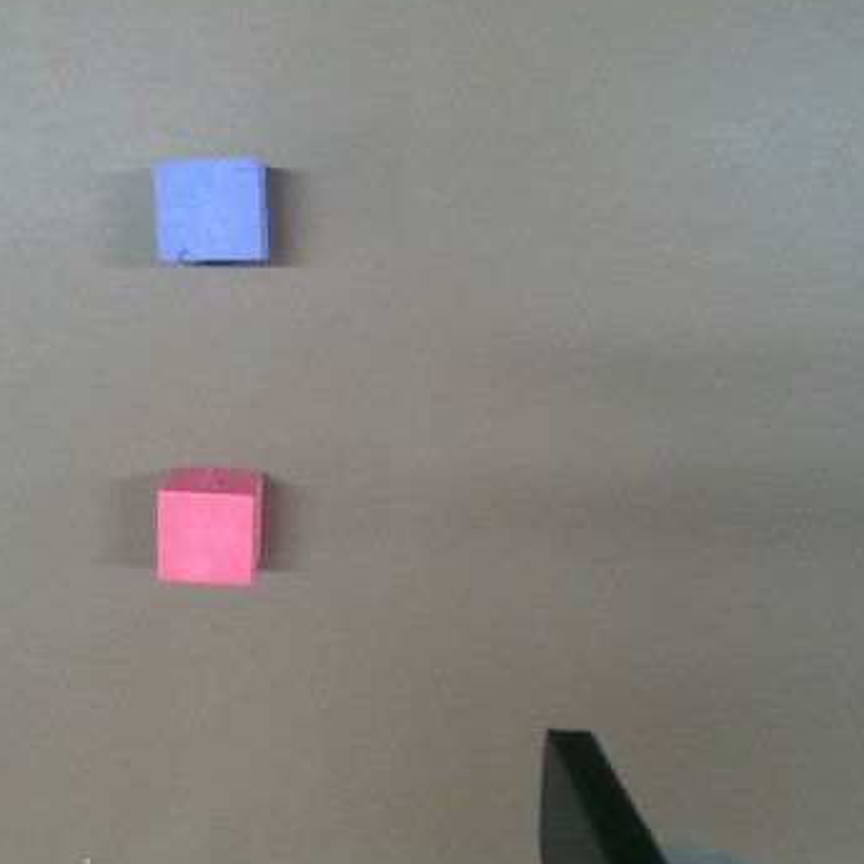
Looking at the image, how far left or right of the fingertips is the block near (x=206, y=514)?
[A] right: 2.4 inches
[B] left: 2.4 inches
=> B
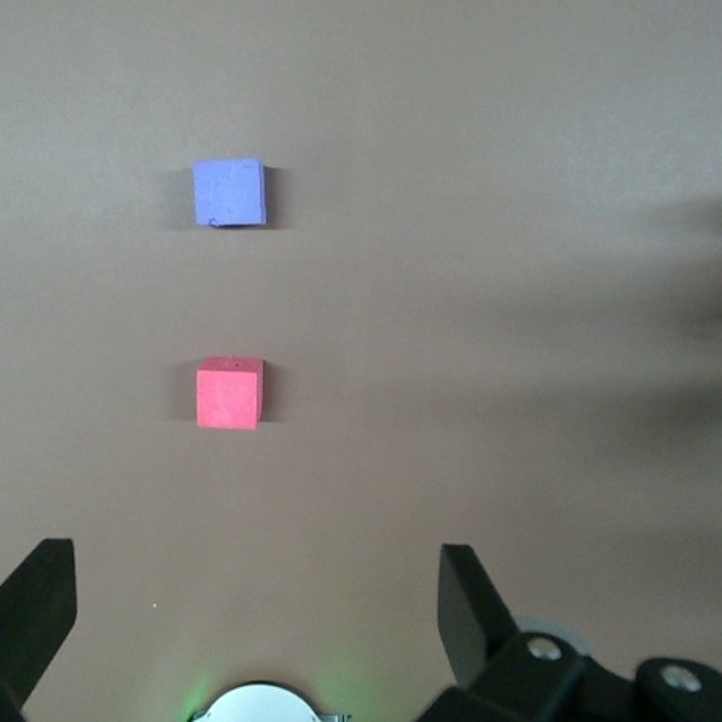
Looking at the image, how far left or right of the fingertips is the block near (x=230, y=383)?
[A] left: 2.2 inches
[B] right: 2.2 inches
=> A
